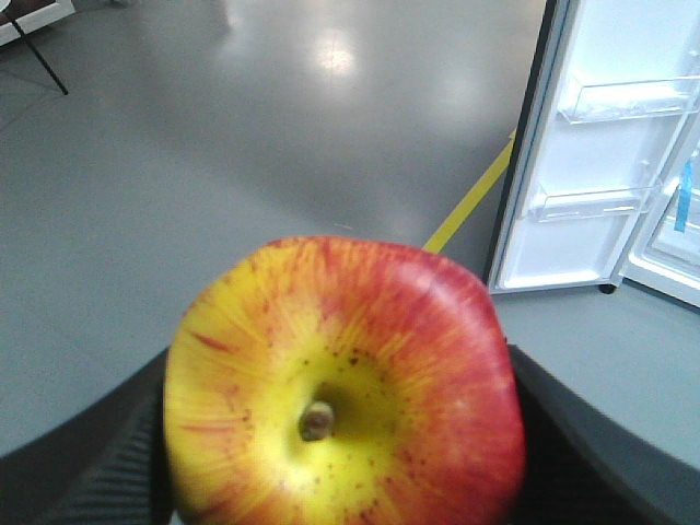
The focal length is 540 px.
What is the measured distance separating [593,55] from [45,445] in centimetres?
114.6

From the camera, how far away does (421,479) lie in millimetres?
88

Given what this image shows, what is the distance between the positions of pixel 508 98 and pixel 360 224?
3.283ft

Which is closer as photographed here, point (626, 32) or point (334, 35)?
point (626, 32)

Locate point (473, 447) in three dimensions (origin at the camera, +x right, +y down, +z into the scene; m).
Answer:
(0.020, 0.033, 0.088)

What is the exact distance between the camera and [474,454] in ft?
0.289

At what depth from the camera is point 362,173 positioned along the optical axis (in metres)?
2.032

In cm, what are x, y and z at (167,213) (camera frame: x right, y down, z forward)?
(-63.8, -11.4, 191.6)

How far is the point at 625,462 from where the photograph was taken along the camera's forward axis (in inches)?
2.89

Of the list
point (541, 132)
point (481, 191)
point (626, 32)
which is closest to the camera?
point (626, 32)

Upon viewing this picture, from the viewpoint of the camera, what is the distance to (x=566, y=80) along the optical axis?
3.407 ft

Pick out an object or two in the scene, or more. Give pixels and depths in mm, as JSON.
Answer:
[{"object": "apple", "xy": [345, 383], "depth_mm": 97}]

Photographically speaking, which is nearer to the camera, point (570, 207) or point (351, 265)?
point (351, 265)

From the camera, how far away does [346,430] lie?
9.7cm

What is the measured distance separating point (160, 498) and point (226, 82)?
2.645m

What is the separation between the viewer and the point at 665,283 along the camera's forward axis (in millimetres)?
1544

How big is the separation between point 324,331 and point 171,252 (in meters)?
1.789

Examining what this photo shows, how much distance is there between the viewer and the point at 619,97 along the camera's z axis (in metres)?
1.038
